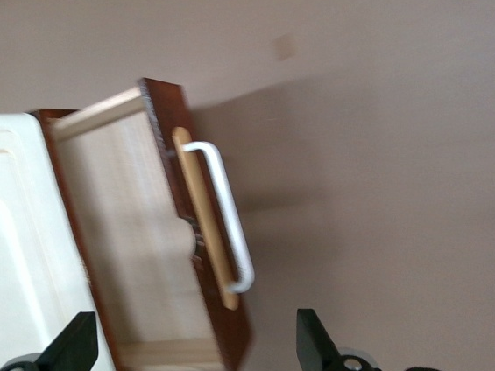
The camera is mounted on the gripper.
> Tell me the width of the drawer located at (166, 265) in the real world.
18.5cm
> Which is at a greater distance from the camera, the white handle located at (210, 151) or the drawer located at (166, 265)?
the drawer
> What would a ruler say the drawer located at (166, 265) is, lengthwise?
32.8cm
